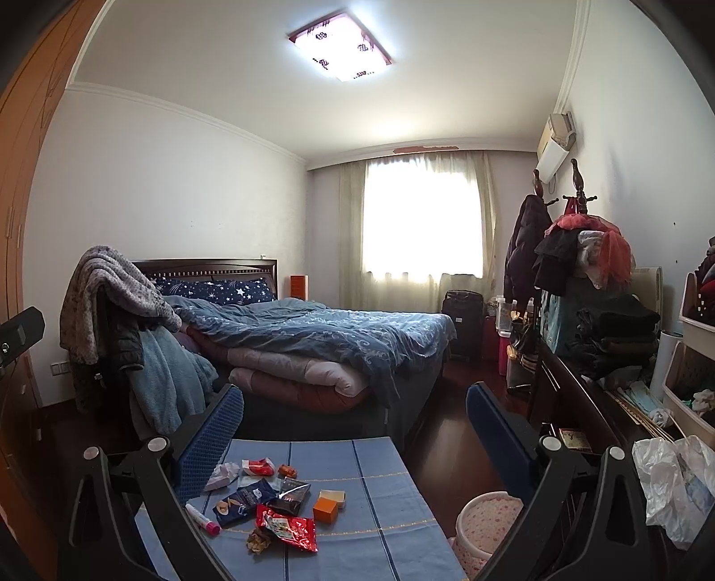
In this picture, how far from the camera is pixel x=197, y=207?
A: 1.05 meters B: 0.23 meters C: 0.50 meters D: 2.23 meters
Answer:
D
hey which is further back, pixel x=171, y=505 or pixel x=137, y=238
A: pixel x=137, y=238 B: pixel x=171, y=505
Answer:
A
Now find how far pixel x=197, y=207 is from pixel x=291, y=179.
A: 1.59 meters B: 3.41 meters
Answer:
A
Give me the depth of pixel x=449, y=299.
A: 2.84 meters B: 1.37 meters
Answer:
A
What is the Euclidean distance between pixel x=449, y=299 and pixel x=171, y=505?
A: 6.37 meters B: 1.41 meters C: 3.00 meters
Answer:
C
